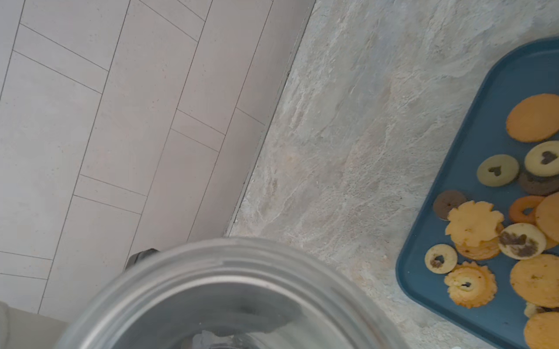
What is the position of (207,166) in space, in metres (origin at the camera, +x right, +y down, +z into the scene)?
(-0.162, -0.014, 0.638)

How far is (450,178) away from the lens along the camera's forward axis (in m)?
0.375

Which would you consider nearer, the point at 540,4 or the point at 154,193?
the point at 540,4

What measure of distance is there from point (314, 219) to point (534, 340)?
27.1 cm

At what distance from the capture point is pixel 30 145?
1.414ft

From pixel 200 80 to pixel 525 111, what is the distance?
19.02 inches

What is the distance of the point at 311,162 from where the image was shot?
52.6cm

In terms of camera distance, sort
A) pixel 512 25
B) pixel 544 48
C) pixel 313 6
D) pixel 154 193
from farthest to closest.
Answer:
1. pixel 313 6
2. pixel 154 193
3. pixel 512 25
4. pixel 544 48

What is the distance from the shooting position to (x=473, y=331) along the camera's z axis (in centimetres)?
31.1

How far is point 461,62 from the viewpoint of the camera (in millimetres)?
416

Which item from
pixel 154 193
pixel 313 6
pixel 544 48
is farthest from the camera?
pixel 313 6

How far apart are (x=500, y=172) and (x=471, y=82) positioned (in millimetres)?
113

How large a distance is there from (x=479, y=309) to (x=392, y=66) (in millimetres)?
314

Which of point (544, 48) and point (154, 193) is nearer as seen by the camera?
point (544, 48)

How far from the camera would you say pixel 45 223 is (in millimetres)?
455

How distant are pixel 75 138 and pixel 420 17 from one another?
1.817ft

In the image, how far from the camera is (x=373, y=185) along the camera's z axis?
43.5cm

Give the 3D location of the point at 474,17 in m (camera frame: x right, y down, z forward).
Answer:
(0.221, -0.166, 0.426)

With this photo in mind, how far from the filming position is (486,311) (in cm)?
31.1

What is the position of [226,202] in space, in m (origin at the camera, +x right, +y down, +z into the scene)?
(-0.130, 0.064, 0.683)

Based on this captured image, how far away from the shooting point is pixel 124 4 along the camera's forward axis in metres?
0.497

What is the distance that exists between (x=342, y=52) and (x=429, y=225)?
31.4 centimetres

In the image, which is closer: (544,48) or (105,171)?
(544,48)
